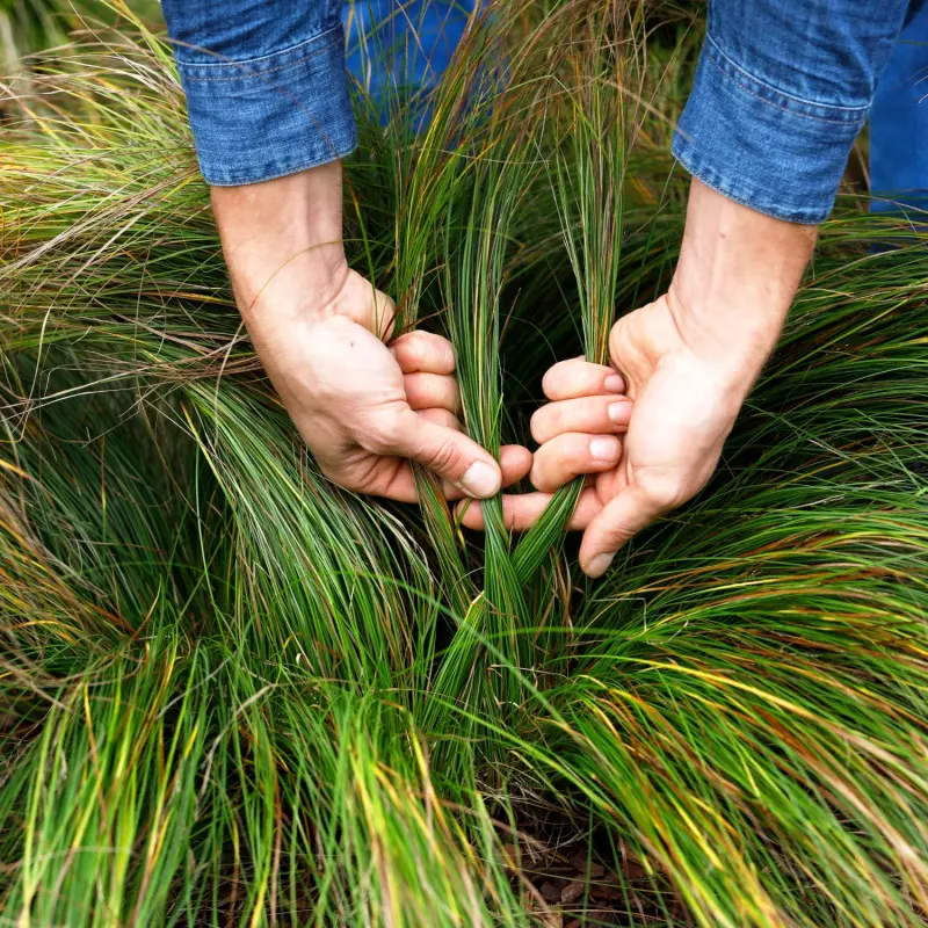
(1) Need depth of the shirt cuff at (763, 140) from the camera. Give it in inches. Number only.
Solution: 34.3
